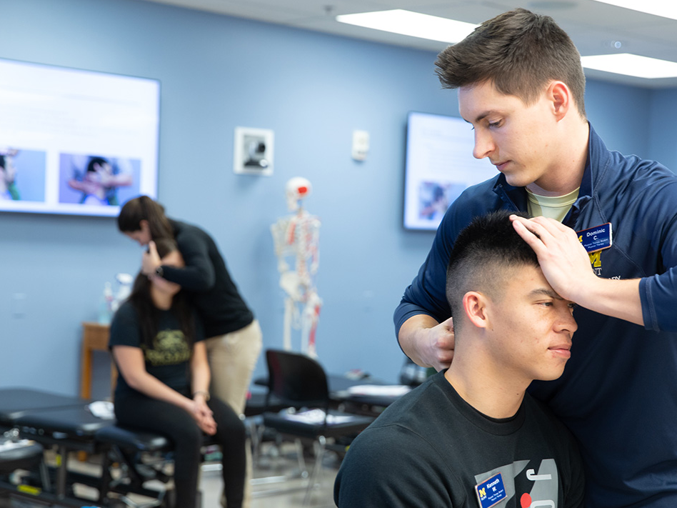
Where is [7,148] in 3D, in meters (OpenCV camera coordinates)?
(-1.85, -0.59, 5.32)

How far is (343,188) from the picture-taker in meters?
6.89

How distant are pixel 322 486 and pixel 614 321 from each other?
4.08m

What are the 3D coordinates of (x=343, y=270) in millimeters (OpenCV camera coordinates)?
(40, 121, 6910)

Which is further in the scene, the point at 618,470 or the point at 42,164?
the point at 42,164

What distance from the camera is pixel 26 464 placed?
3.87 metres

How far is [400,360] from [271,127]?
86.0 inches

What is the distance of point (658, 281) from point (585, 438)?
42 cm

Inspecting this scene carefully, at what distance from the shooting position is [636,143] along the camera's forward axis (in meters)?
9.03

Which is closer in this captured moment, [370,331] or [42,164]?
[42,164]

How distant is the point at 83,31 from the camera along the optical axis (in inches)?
221

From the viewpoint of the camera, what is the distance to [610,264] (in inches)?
56.0

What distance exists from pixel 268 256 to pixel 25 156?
1797mm

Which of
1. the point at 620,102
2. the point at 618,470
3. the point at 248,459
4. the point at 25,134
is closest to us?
the point at 618,470

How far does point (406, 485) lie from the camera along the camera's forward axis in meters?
1.42

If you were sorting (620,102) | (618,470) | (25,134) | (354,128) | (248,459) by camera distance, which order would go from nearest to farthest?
1. (618,470)
2. (248,459)
3. (25,134)
4. (354,128)
5. (620,102)

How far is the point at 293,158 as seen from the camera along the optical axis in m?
6.61

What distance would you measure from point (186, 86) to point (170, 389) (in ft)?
8.50

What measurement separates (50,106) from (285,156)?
171 centimetres

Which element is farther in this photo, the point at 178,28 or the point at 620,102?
the point at 620,102

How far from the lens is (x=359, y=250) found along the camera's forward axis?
7018 millimetres

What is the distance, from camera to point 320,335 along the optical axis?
22.3 feet

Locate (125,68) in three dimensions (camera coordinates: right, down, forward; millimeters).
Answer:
(-1305, -1134, 5792)
